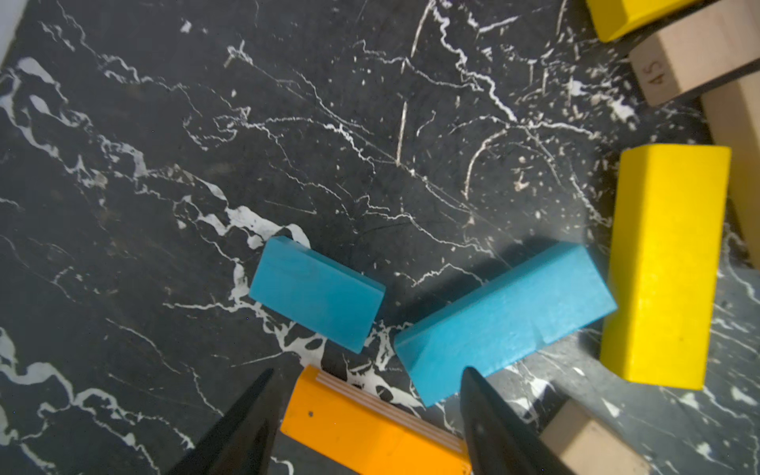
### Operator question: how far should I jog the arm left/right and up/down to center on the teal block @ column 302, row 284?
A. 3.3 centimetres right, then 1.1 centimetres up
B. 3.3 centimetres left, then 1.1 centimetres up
B.

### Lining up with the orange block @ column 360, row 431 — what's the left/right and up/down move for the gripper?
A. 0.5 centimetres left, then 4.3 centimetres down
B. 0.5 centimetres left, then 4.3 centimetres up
A.

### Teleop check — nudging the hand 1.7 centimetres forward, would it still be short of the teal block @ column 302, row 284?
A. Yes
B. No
A.

